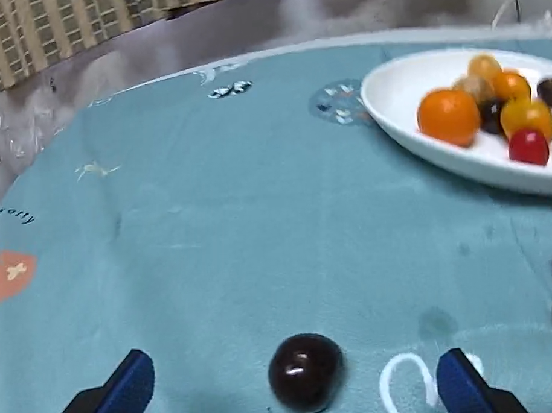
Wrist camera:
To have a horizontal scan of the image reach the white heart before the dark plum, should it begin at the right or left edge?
right
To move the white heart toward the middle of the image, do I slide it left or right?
left
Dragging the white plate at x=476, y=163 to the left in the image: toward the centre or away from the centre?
toward the centre
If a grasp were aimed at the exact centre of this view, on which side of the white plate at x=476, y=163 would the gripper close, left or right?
left
